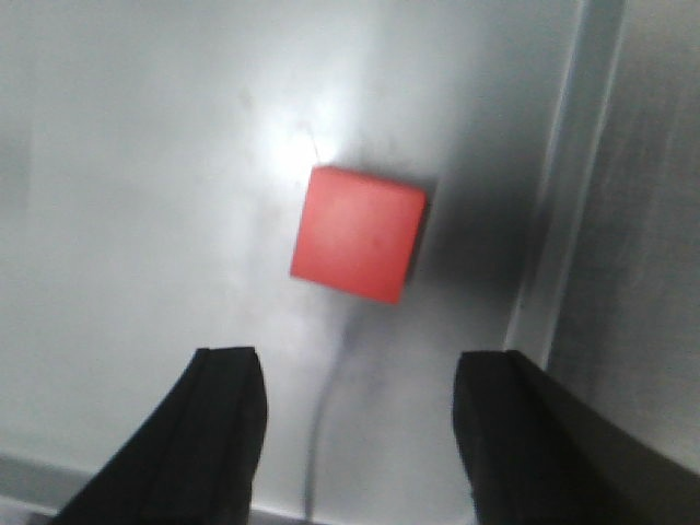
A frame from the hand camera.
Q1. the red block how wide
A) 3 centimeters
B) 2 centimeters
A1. A

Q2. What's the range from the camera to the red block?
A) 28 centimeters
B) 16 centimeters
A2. B

